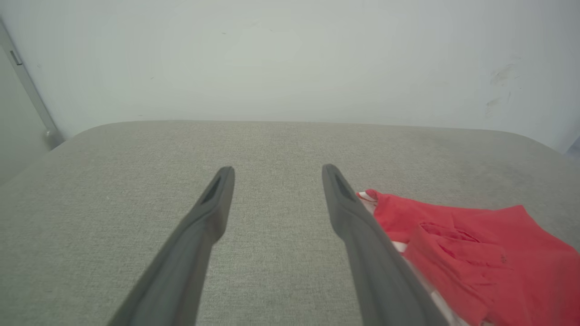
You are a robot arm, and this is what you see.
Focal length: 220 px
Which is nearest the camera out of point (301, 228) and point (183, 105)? point (301, 228)
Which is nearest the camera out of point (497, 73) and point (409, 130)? point (409, 130)
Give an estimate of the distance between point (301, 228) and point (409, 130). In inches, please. 15.0
